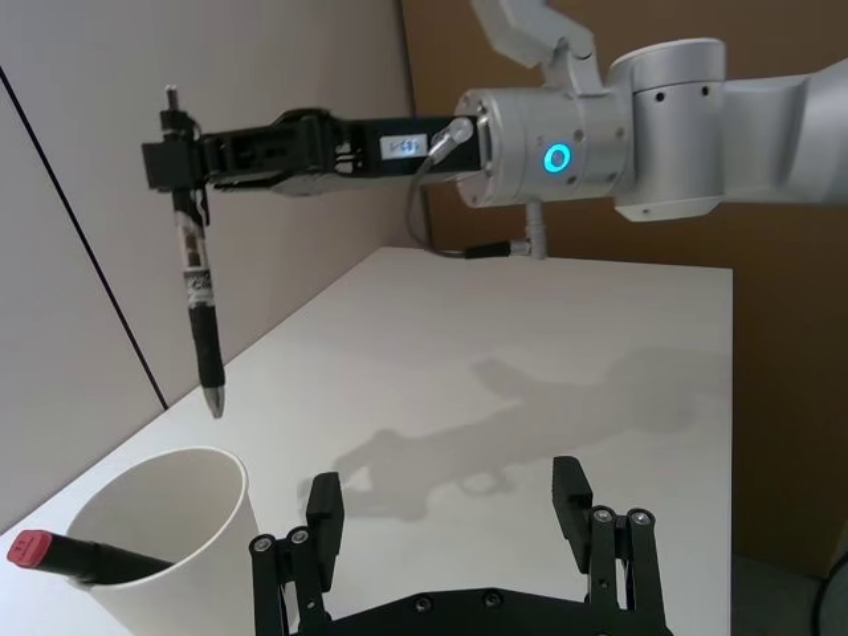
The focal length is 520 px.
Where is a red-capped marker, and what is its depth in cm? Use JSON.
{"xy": [74, 557], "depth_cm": 21.3}
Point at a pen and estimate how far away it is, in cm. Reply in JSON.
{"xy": [195, 297], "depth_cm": 23.0}
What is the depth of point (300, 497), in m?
0.405
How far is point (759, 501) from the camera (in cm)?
88.8
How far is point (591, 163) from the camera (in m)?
0.256
